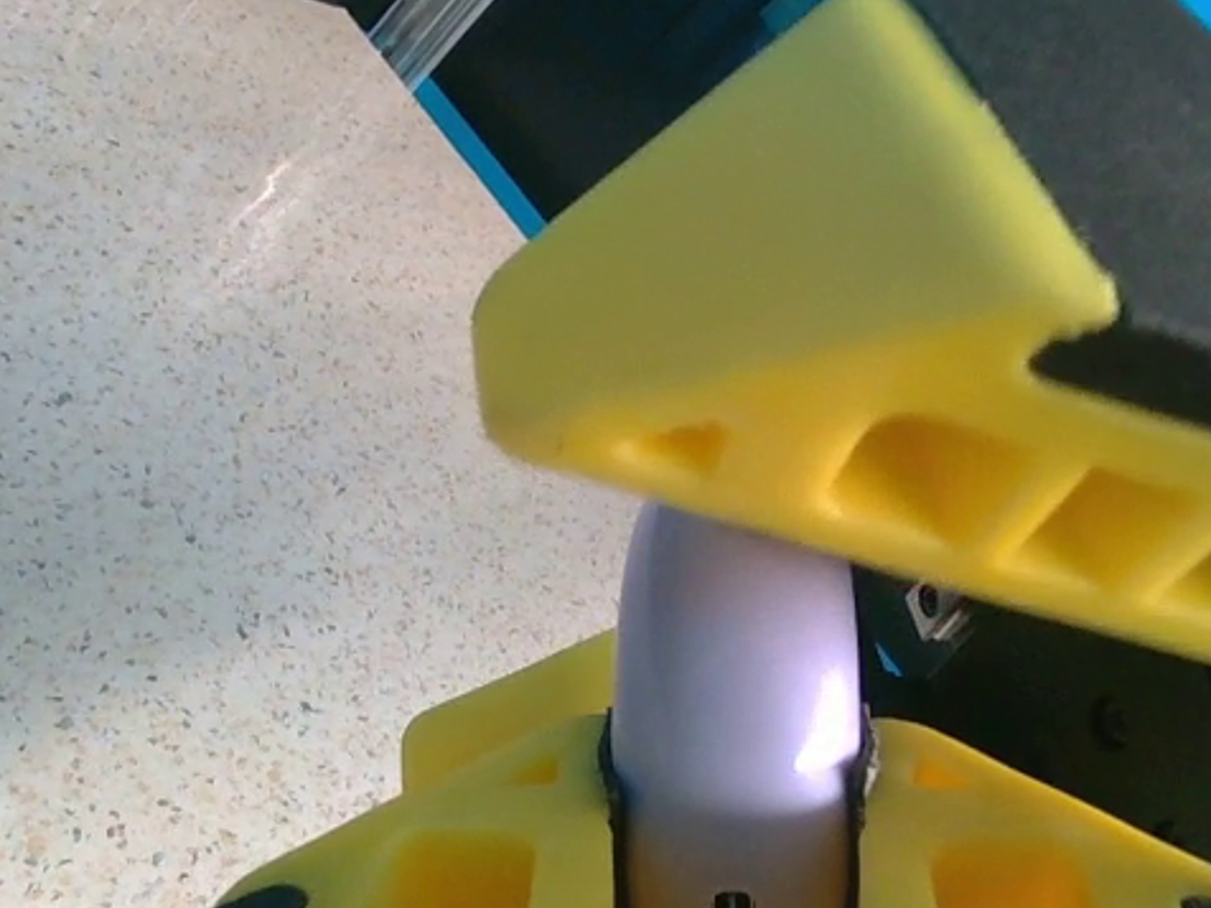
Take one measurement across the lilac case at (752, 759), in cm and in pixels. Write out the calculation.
Actual span ≈ 2.0 cm
Edge pixels: (612, 749), (863, 767)
Apparent span = sqrt((863 - 612)^2 + (767 - 749)^2) = 252 px
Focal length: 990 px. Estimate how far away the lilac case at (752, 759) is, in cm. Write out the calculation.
Distance = focal length * actual span / apparent span = 990 * 2.0 / 252 = 7.9 cm
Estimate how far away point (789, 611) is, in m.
0.078
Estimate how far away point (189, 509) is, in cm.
33.2
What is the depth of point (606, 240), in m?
0.065
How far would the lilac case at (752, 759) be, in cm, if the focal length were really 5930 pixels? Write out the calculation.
Distance = focal length * actual span / apparent span = 5930 * 2.0 / 252 = 47.1 cm
